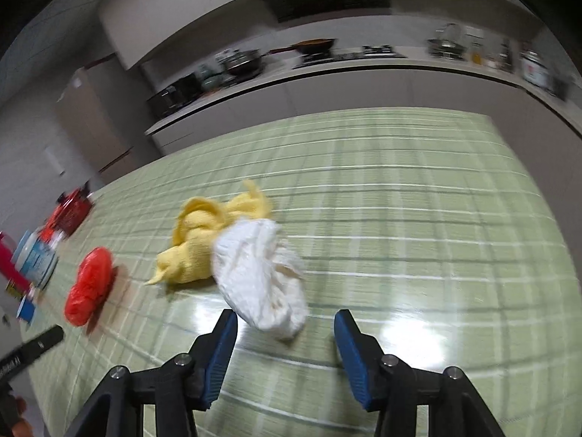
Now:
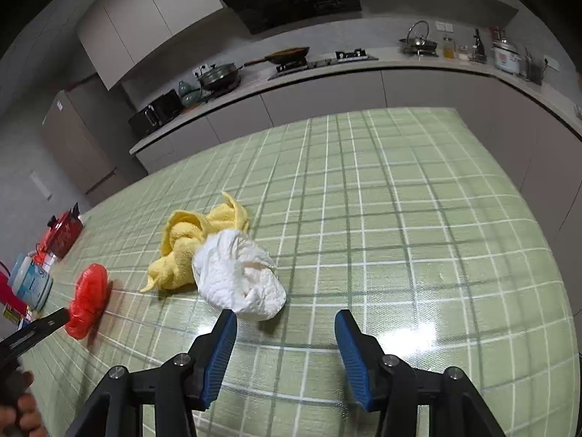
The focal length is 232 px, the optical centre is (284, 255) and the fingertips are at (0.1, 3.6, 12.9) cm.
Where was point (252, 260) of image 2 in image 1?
[281, 260]
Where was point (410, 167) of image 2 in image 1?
[449, 174]
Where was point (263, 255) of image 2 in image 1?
[293, 255]
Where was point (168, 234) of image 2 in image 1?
[182, 222]
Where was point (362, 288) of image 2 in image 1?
[399, 304]
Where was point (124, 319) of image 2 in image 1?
[127, 310]
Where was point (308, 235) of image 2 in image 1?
[340, 237]
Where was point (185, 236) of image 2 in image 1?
[200, 227]
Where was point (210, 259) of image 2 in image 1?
[232, 253]
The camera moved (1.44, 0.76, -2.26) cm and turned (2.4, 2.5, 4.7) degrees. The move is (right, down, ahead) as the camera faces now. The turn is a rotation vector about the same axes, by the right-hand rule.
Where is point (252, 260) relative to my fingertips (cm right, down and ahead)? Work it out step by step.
Match in image 1: (281, 260)
Lens distortion: small
With the camera's turn undone = (281, 260) rotated by (-2.4, -2.5, -4.7) degrees = (272, 270)
Disparity in x = 272 - 252 = 20 px
Pixels from centre = 272 - 284 = -12 px
Depth = (focal length * move right - pixels from centre * move ahead) / disparity = (232 * 1.44 - (-12) * (-2.26)) / 20 = (334.08 - 27.12) / 20 = 306.96 / 20 = 15.3 cm
Right of the camera = (x - centre x) * depth / focal length = (252 - 284) * 15.3 / 232 = -2.1 cm
Down from the camera = (y - centre y) * depth / focal length = (260 - 255) * 15.3 / 232 = 0.3 cm
Offset = (right, down, depth) - fingertips = (-2.1, 0.3, 15.3) - (0.1, 3.6, 12.9) = (-2.2, -3.3, 2.4) cm
Between the fingers? no
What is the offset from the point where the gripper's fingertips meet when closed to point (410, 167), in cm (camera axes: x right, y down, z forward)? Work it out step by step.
Match in image 1: (449, 174)
Lens distortion: too large to triangulate
Depth by eye ~ 21.6 cm
Right of the camera ~ 13.9 cm
Down from the camera ~ -9.6 cm
Offset = (right, down, depth) - fingertips = (13.9, -9.6, 21.6) - (0.1, 3.6, 12.9) = (13.8, -13.2, 8.7) cm
Between the fingers? no
